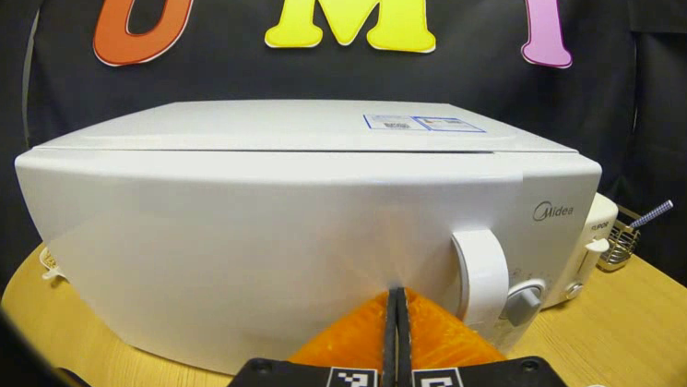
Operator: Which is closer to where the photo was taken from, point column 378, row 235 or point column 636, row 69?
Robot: point column 378, row 235
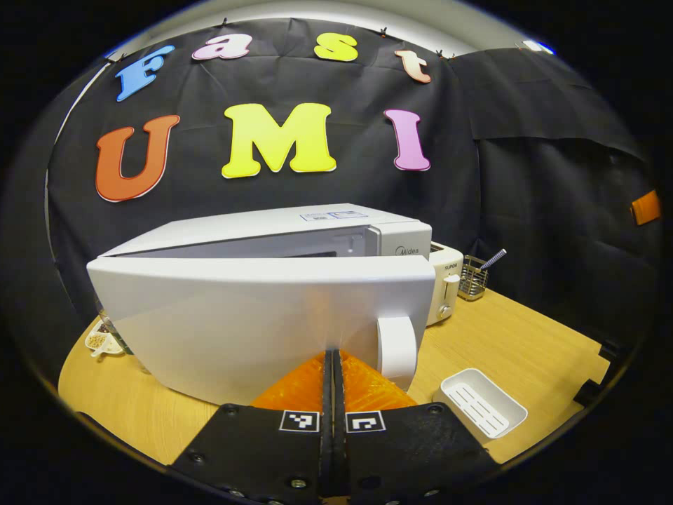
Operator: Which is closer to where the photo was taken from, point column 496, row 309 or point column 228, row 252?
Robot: point column 228, row 252
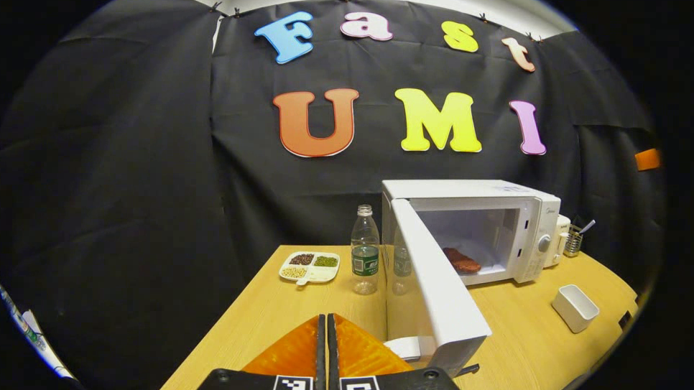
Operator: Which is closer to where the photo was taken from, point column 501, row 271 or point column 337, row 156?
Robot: point column 501, row 271
